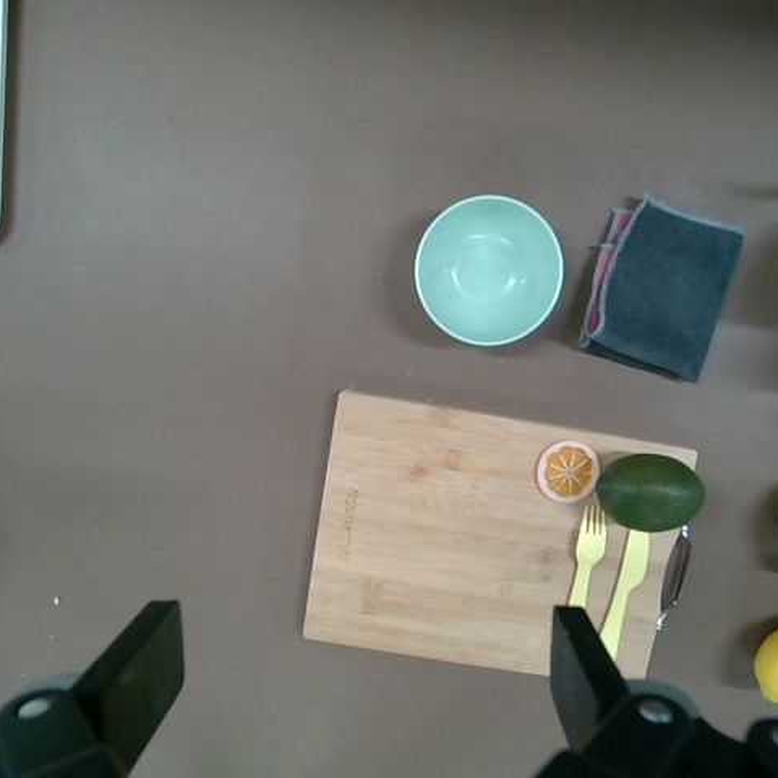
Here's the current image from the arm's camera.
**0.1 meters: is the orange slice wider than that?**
Nope.

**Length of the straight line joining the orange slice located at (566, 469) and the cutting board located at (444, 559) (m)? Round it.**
0.14 meters.

